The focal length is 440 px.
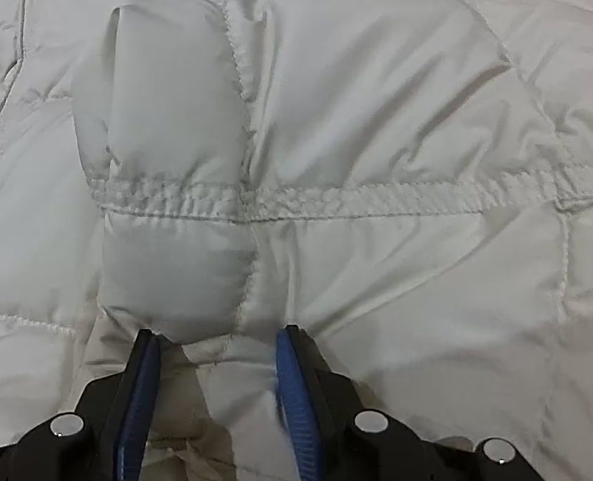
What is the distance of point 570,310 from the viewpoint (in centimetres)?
10.8

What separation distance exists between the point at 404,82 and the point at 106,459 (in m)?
0.130

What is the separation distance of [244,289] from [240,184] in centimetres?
3.0

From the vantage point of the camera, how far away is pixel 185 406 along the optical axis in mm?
104

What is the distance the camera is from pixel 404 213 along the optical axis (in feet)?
0.400

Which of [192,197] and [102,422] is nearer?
[102,422]

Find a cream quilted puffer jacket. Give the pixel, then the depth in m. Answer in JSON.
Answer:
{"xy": [360, 114], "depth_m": 0.128}

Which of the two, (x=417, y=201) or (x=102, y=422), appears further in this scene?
(x=417, y=201)

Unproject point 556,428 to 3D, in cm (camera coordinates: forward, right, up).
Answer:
(9.4, 7.3, -4.9)

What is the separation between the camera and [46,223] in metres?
0.128

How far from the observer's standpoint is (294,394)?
0.093 meters

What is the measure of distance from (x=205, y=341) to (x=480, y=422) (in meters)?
0.077

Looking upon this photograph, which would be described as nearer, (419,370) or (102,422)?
(102,422)

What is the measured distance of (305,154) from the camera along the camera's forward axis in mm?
125

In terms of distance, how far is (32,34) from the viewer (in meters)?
0.166

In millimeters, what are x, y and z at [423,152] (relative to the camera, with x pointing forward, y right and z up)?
(125, 39, 26)

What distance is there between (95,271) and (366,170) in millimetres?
86

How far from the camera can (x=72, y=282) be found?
0.119m
